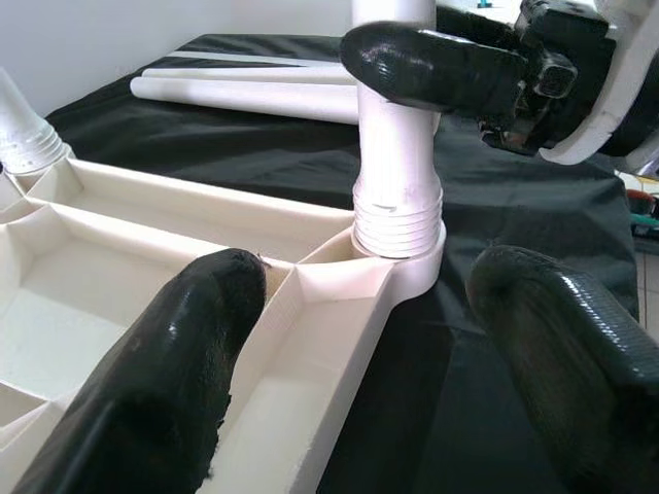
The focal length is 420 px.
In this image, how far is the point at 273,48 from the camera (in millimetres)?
591

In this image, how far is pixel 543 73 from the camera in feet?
0.472

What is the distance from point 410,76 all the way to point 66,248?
0.883 ft

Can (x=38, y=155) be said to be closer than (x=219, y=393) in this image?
No

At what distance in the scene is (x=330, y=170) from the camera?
34.6cm

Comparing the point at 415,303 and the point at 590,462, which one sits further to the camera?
the point at 415,303

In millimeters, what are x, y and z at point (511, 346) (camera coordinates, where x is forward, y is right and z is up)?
(81, 34, -21)

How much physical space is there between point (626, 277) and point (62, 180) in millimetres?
400

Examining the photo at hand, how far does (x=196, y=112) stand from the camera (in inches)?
17.52

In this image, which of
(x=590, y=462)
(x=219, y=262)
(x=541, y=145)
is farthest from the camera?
(x=541, y=145)

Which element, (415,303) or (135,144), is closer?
(415,303)

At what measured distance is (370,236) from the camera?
0.780 ft

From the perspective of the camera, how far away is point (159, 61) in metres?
0.594

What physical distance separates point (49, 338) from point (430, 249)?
0.227 meters

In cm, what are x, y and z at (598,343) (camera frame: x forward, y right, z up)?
(6.2, 3.9, -1.5)

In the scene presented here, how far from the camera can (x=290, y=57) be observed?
1.821 feet

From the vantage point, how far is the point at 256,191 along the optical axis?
331 millimetres

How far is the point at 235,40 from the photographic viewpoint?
2.098 ft

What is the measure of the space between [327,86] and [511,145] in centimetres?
26.0

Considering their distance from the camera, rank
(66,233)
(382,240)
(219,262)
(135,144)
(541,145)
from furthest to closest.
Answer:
(135,144), (66,233), (382,240), (541,145), (219,262)

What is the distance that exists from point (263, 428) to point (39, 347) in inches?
5.92

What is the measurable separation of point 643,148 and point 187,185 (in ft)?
0.870

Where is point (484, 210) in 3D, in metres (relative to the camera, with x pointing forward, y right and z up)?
(0.306, 0.109, 0.022)
